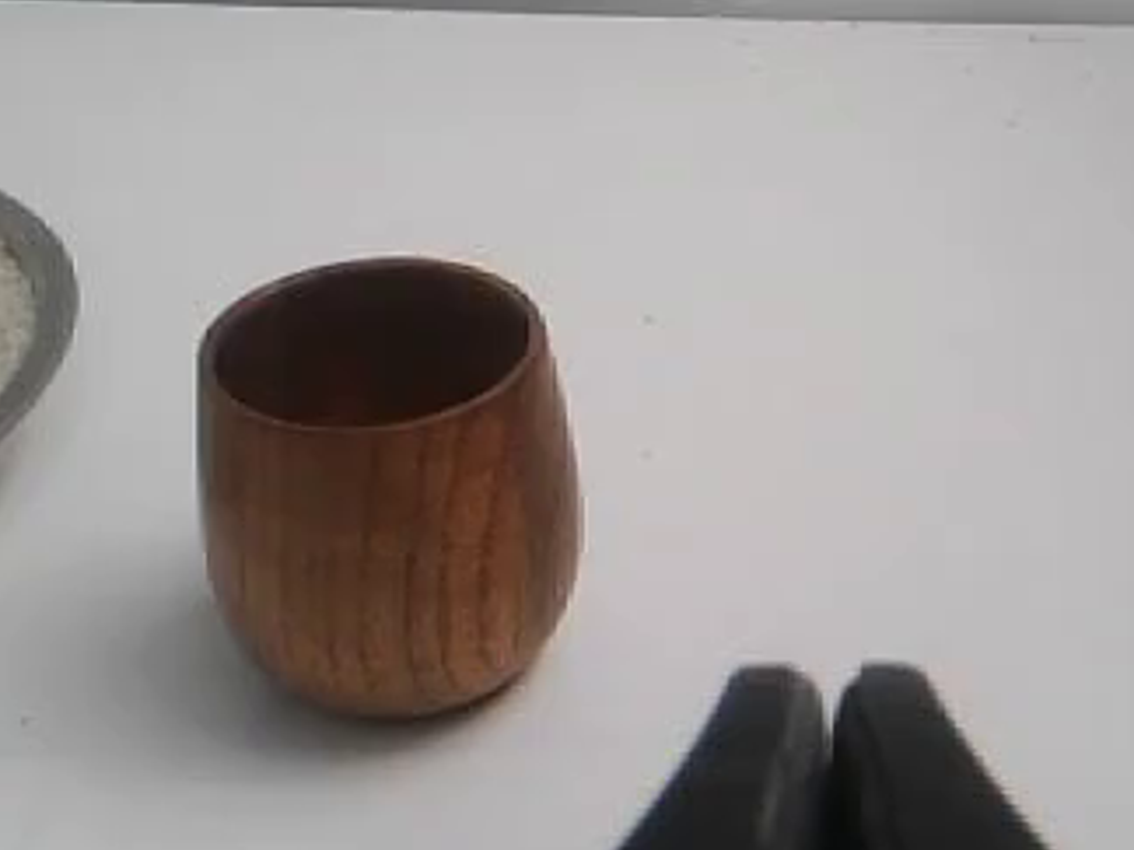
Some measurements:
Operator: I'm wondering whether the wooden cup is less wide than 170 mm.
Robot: Yes
